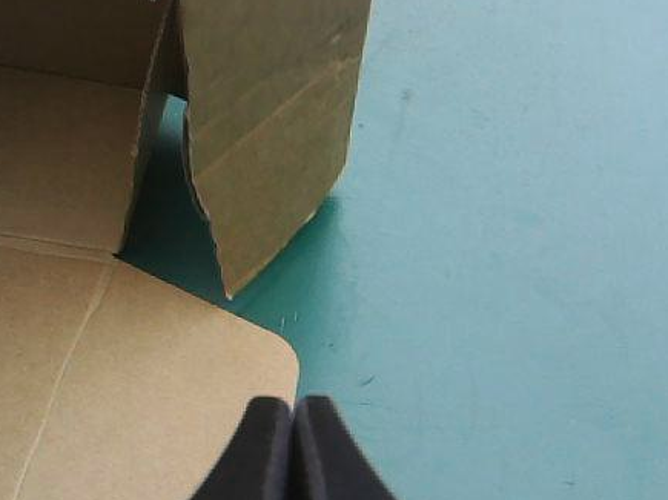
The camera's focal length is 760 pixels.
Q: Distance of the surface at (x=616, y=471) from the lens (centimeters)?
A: I'd estimate 31.6 cm.
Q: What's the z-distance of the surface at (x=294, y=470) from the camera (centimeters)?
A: It's about 9.8 cm away.
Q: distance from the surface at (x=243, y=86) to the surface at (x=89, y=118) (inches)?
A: ~7.3 in
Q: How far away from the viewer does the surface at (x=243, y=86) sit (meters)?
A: About 0.250 m.
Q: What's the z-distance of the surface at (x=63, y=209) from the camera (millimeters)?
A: About 367 mm.
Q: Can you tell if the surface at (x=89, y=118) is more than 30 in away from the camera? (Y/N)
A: N
